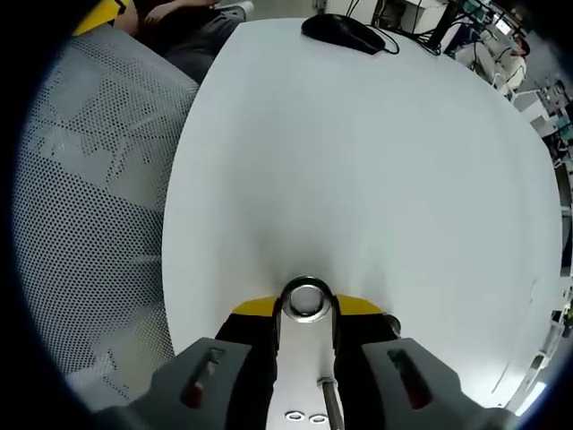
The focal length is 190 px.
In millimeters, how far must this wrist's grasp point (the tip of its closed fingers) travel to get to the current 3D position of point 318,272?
14

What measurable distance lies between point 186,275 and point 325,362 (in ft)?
0.447

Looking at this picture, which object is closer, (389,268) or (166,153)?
(389,268)

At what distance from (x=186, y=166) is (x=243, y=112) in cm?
7.2

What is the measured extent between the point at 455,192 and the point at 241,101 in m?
0.231

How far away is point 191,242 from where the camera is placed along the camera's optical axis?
0.135m

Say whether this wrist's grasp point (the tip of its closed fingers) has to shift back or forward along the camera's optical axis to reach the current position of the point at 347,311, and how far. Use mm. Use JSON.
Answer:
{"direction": "back", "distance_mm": 40}

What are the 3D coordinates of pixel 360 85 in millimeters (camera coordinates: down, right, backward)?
(-136, 66, -158)

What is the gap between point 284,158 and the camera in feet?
0.475

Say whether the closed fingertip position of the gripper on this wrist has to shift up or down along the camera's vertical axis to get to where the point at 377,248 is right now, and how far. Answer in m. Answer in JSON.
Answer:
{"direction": "up", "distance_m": 0.029}

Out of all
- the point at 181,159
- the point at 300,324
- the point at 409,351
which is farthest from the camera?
the point at 181,159

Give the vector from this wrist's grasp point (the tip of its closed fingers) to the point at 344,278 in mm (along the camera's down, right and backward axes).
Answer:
(-8, 23, -4)

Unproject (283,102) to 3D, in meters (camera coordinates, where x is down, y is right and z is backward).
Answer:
(-0.104, -0.013, -0.154)

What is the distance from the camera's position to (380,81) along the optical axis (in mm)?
160

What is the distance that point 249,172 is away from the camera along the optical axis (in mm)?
143

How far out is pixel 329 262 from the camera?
0.437ft

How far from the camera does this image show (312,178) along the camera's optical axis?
0.142m

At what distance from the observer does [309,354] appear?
122 millimetres

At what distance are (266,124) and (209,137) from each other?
0.178ft

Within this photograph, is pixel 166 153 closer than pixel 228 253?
No

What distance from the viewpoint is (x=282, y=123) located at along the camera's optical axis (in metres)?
0.150

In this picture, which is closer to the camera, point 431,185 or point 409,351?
point 409,351

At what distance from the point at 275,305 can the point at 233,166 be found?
0.109 metres

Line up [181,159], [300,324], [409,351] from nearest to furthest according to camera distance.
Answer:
[409,351] → [300,324] → [181,159]

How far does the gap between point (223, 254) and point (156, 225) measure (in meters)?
0.097

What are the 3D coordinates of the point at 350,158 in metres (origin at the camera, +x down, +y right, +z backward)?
(-0.046, 0.043, -0.145)

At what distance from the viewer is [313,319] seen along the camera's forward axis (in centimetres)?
11.7
